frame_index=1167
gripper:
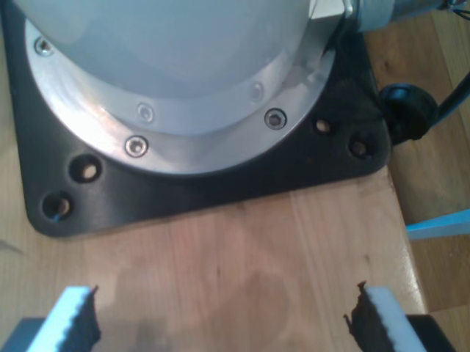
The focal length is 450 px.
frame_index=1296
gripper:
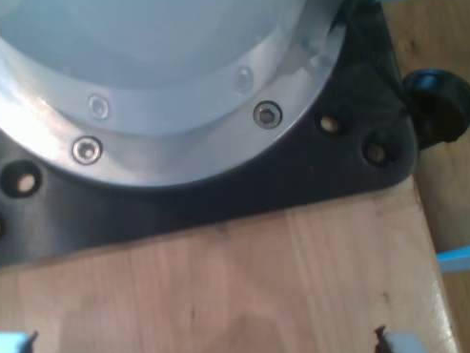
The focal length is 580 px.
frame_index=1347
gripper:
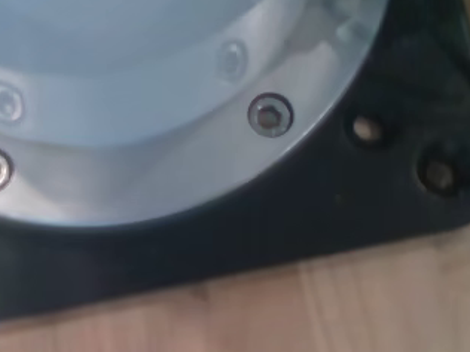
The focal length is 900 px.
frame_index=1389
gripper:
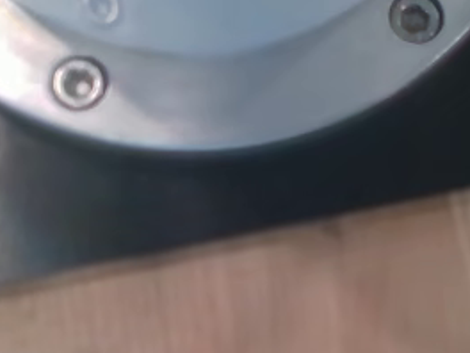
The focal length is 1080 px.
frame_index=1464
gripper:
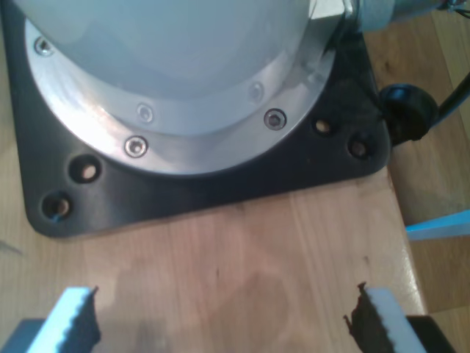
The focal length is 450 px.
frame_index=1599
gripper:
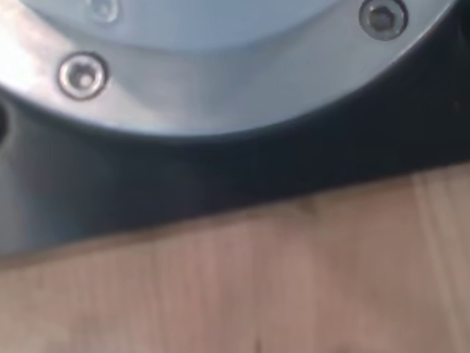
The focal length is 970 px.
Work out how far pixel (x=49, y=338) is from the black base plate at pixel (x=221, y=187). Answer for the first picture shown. 82 mm
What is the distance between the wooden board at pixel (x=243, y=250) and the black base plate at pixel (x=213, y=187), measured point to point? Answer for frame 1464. 30 mm
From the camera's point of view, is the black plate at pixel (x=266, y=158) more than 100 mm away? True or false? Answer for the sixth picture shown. True
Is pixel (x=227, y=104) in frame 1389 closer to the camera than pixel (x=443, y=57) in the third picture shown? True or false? True
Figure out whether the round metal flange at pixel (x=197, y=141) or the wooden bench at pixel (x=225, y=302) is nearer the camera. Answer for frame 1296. The round metal flange
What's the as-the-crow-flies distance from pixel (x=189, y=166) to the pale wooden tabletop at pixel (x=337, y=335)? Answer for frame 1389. 38 mm
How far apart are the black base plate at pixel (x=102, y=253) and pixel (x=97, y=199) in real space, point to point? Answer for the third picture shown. 11 mm
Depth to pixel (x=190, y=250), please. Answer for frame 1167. 178 mm
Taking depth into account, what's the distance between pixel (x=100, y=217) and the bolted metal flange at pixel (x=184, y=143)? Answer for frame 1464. 52 mm
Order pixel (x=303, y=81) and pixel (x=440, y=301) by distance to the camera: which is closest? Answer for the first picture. Pixel (x=303, y=81)
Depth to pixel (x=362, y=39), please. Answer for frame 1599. 159 mm
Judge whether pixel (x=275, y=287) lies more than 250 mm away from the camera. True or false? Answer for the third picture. False
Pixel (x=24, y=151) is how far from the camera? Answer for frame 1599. 179 mm
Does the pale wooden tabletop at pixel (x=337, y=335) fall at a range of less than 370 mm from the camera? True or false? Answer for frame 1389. True
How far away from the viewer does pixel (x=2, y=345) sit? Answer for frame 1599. 180 mm
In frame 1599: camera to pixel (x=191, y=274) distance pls 181 mm
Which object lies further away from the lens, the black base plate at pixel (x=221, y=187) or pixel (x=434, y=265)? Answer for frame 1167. Pixel (x=434, y=265)
